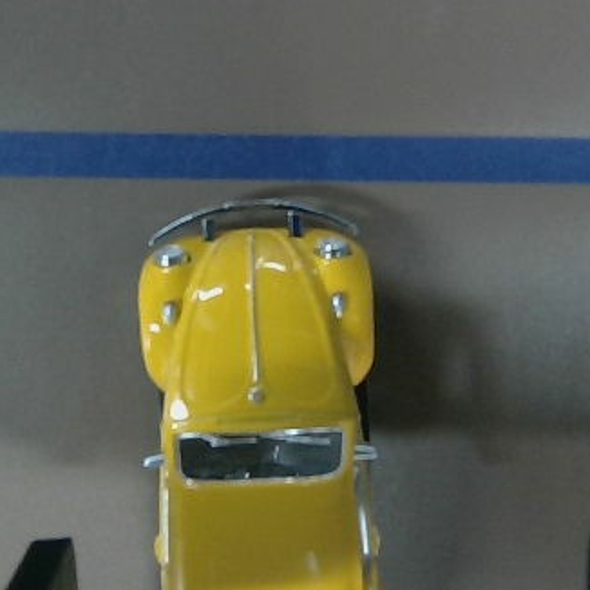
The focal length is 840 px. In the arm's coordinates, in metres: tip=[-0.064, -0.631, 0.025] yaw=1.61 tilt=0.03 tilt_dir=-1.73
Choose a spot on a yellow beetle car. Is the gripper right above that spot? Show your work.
Yellow beetle car: at (266, 491)
Spot straight below the gripper: (324, 558)
Offset right in the picture ≈ -0.011 m
Offset up in the picture ≈ 0.014 m
Picture right, in the arm's axes = (cos(yaw), sin(yaw)) = (cos(1.61), sin(1.61)) = (-0.039, 0.999)
Picture up, in the arm's axes = (-sin(yaw), cos(yaw)) = (-0.999, -0.039)
Move = offset right × picture right + offset up × picture up = -0.011 × (-0.039, 0.999) + 0.014 × (-0.999, -0.039) = (-0.014, -0.012) m
Target = tip + move = (-0.064, -0.631) + (-0.014, -0.012) = (-0.078, -0.643) m
Distance to move = √((-0.014)² + (-0.012)²) = 0.018 m
Lined up (within 0.02 m)? 0.018 < 0.02, so yes
